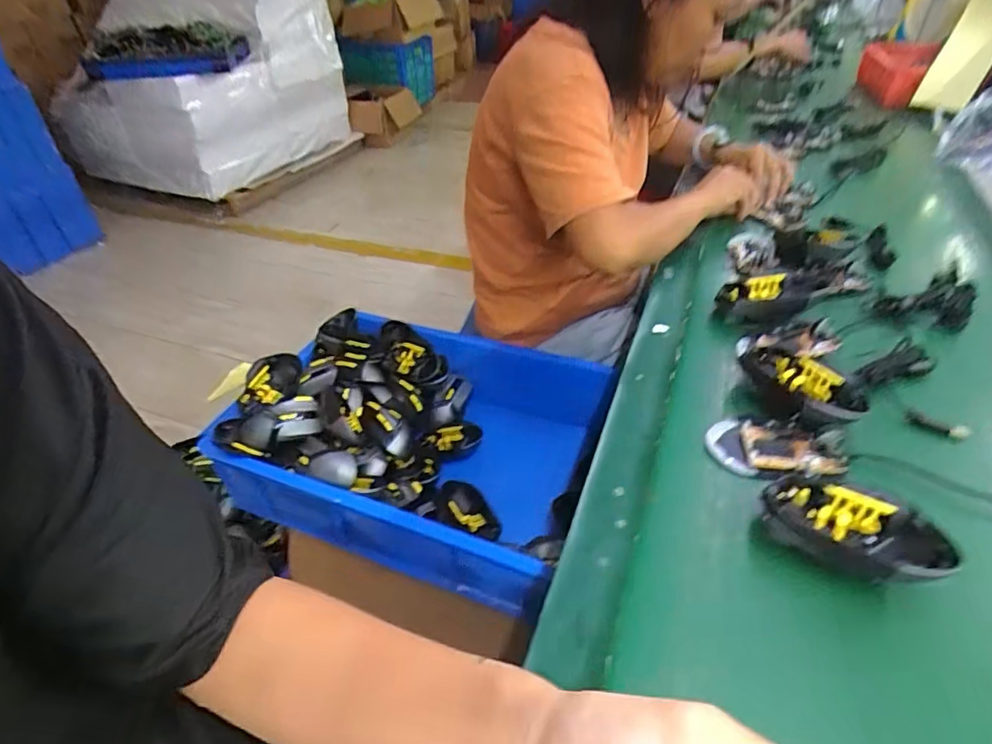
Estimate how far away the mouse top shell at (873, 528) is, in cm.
39.8
